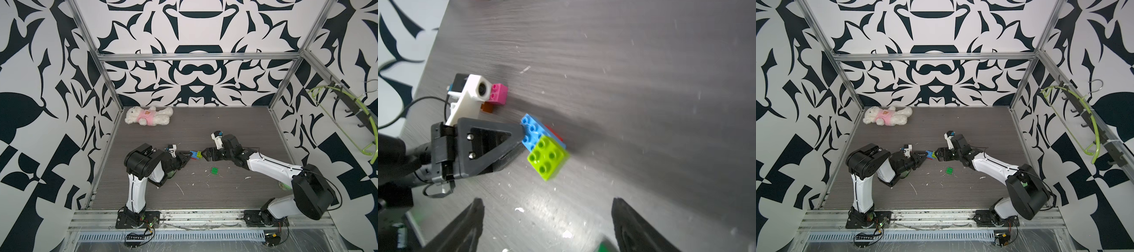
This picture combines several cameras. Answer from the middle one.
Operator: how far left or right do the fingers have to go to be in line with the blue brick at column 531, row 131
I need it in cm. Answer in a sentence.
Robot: Lining my fingers up with the blue brick at column 531, row 131 takes a sideways move of 2.9 centimetres left.
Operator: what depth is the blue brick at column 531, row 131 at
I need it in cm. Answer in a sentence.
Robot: From the viewpoint of this photo, the blue brick at column 531, row 131 is 18.0 centimetres away.
